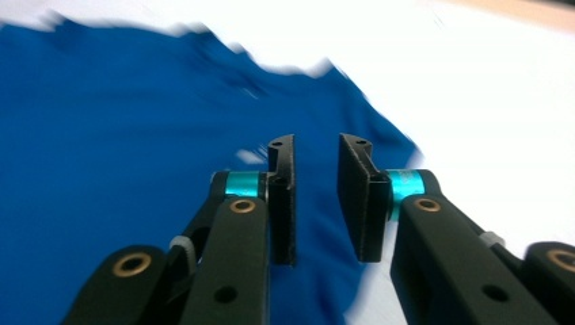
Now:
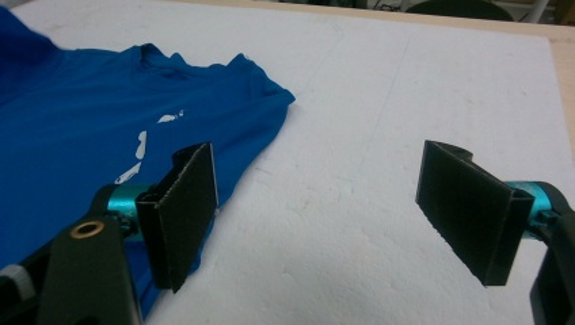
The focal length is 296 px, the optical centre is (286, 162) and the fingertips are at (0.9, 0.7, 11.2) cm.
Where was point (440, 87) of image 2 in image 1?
out of view
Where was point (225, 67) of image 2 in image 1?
[314, 81]
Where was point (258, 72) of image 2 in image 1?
[361, 99]
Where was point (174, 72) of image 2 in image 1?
[244, 79]
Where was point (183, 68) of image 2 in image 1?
[255, 74]
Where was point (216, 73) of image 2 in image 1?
[302, 89]
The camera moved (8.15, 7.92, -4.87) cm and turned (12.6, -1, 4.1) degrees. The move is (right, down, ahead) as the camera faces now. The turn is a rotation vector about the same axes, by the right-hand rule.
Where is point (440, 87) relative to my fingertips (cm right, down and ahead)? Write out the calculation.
Same point in image 1: out of view, so can't triangulate
Depth: about 24.9 cm
Right of the camera = (x - centre x) * depth / focal length = (440 - 286) * 24.9 / 296 = 13.0 cm
Down from the camera = (y - centre y) * depth / focal length = (87 - 162) * 24.9 / 296 = -6.3 cm
Offset = (right, down, depth) - fingertips = (13.0, -6.3, 24.9) - (0.9, 0.7, 11.2) = (12.1, -7.0, 13.7) cm
Between the fingers? no
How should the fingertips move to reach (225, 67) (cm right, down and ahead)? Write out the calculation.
Same point in image 1: (314, 81)
Lens distortion: small
With the camera's turn undone = (314, 81) rotated by (-12.6, 1, -4.1) degrees = (315, 146)
Disparity in x = 315 - 225 = 90 px
Pixels from centre = 315 - 286 = 29 px
Depth = (focal length * move right - pixels from centre * move ahead) / disparity = (296 * 8.15 - 29 * (-4.87)) / 90 = (2412.4 - (-141.23)) / 90 = 2553.63 / 90 = 28.4 cm
Right of the camera = (x - centre x) * depth / focal length = (225 - 286) * 28.4 / 296 = -5.9 cm
Down from the camera = (y - centre y) * depth / focal length = (67 - 162) * 28.4 / 296 = -9.1 cm
Offset = (right, down, depth) - fingertips = (-5.9, -9.1, 28.4) - (0.9, 0.7, 11.2) = (-6.8, -9.8, 17.2) cm
Between the fingers? no
